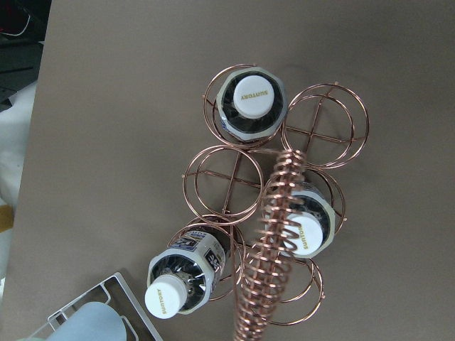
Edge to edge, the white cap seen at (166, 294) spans 33 mm.
